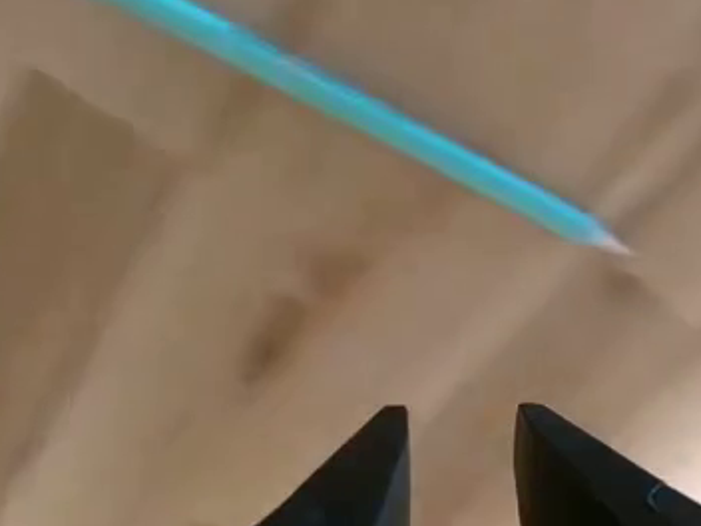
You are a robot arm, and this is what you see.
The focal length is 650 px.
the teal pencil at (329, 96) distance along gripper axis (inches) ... 2.3
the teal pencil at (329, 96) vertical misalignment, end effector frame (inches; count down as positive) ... -2.0
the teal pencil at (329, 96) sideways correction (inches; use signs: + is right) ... -1.0
